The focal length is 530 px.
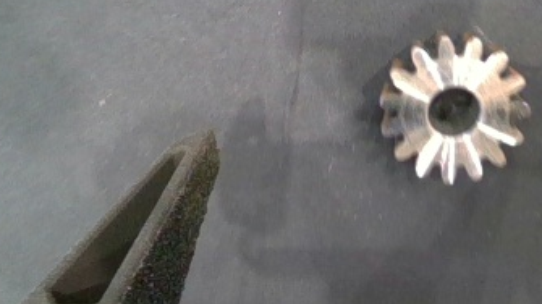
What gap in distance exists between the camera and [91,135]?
201 mm

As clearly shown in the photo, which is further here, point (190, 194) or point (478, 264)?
point (478, 264)

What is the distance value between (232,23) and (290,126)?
0.126ft

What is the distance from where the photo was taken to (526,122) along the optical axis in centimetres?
16.1

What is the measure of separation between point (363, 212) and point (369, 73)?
49 millimetres

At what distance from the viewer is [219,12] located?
177 millimetres

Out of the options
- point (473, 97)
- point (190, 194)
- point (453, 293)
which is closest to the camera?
point (190, 194)

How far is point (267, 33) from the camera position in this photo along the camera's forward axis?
17.5cm

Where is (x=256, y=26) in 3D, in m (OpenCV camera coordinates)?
(-0.004, -0.040, 0.175)

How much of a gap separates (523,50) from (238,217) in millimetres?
114

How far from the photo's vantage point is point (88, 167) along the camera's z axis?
20.5 cm

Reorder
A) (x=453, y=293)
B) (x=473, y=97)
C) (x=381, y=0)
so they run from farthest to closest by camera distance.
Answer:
(x=453, y=293) → (x=381, y=0) → (x=473, y=97)

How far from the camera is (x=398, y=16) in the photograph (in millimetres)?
163

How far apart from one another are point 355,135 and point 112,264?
0.103 metres

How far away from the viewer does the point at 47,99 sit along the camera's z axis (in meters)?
0.201

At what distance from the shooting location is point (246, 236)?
0.198 m

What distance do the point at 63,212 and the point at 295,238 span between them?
3.46 inches

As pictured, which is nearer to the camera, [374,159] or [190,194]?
[190,194]

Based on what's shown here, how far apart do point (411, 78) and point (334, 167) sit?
50 millimetres

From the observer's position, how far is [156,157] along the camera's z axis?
0.647 feet

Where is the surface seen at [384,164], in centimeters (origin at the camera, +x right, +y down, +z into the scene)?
(3.9, 0.4, 17.7)

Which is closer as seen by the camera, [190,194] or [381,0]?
[190,194]

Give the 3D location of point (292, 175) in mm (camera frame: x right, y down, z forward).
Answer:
(8, 8, 187)
